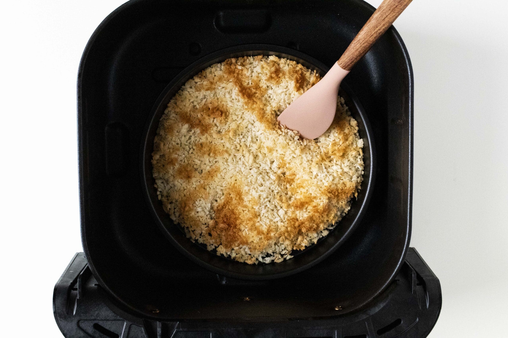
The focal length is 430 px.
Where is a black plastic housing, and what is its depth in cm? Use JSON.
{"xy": [373, 321], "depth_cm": 31.0}
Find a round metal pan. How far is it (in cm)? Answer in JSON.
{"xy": [299, 256], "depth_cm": 34.5}
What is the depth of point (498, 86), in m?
0.37
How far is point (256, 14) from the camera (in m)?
0.34
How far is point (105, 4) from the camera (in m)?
0.36
